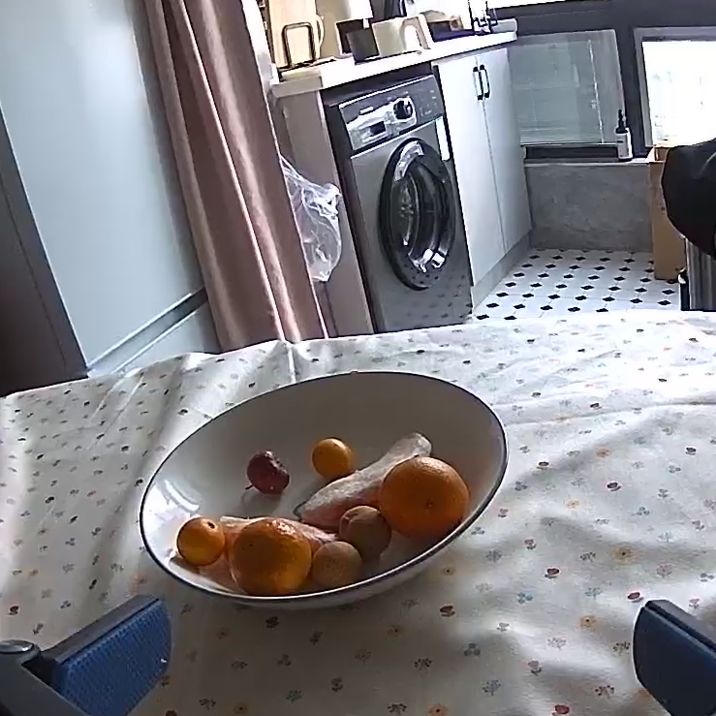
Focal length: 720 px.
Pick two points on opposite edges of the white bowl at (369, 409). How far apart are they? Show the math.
Actual span ~ 20.3 cm
Edge pixels: (150, 554), (502, 429)
Span in the image = sqrt((502 - 150)**2 + (554 - 429)**2) = 374 px
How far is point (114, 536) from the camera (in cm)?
42.7
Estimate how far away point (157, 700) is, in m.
0.32
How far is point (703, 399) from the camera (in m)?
0.45
